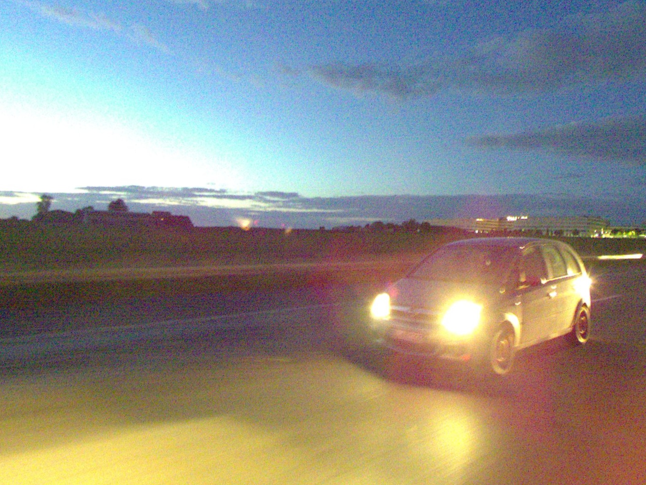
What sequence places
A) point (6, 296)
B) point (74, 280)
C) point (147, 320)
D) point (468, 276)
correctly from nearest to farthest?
point (468, 276), point (147, 320), point (6, 296), point (74, 280)

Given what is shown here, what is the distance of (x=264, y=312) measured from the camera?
1010 cm

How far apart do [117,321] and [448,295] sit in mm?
6300

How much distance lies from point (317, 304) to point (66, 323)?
558 centimetres

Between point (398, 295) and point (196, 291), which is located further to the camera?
point (196, 291)

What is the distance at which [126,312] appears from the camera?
992 cm

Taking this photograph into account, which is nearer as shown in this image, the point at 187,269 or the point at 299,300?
the point at 299,300

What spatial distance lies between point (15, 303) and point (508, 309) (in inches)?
420

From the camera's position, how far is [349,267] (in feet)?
60.5

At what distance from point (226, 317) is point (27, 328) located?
3518mm

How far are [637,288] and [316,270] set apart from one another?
1145cm

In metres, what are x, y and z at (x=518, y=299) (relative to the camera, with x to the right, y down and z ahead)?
(2.37, 0.67, 5.68)

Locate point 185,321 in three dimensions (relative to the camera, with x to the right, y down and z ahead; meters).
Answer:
(-2.70, 1.47, 8.87)

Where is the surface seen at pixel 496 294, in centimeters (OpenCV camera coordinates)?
(205, 59, 552)

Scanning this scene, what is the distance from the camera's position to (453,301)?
5.61m

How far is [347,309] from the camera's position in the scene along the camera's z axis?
10721mm

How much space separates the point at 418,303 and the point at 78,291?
9.40 metres

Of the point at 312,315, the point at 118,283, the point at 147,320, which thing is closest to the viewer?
the point at 147,320

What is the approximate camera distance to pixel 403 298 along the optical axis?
6249 millimetres

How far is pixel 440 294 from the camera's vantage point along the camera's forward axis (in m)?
5.82

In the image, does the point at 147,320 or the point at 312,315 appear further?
the point at 312,315

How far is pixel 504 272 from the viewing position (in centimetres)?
598

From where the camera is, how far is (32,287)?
36.0ft
